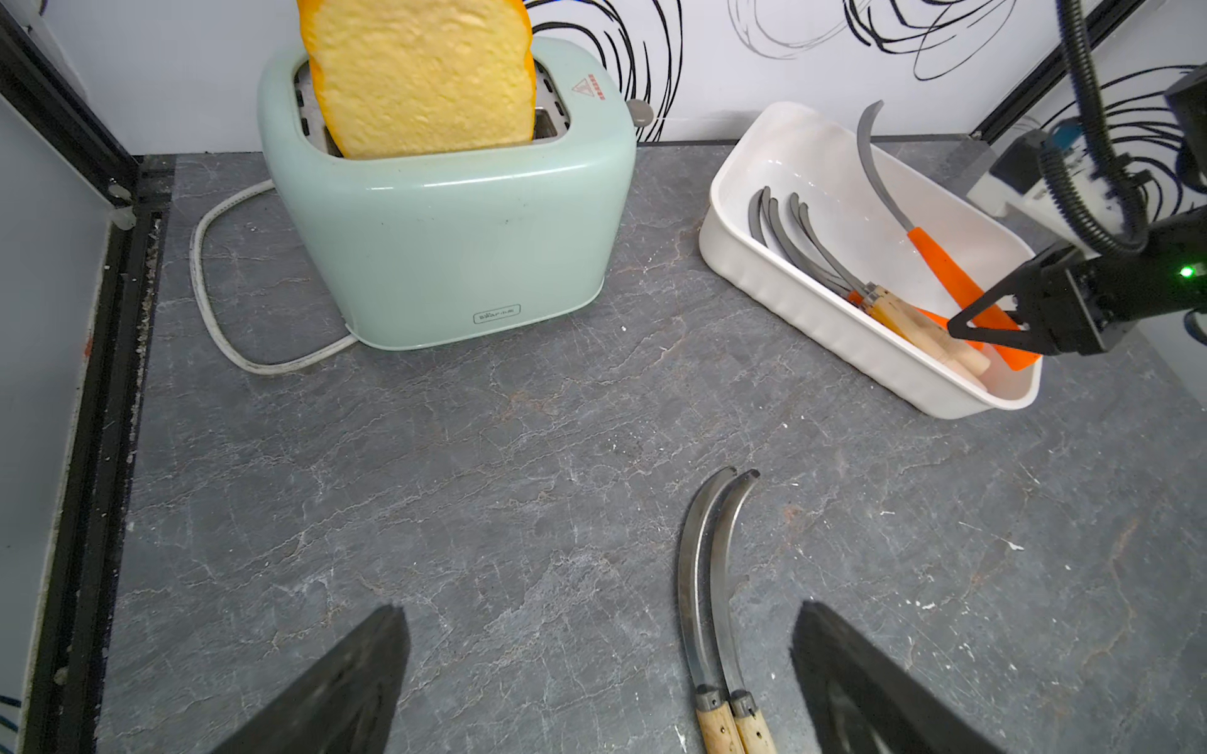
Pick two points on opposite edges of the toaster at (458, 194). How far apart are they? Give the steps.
Actual size ≈ 20.5 cm
Opposite edges: (281, 199), (627, 190)
Apparent size = √((627 − 281)² + (199 − 190)²) = 346 px
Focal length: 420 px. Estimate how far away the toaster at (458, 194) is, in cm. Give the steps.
Depth = focal length × actual size ÷ apparent size = 420 × 20.5 ÷ 346 = 24.9 cm
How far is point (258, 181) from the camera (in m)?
0.399
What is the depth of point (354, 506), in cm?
30.4
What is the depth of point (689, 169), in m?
0.529
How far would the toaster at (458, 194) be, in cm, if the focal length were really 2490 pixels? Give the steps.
Depth = focal length × actual size ÷ apparent size = 2490 × 20.5 ÷ 346 = 147.5 cm
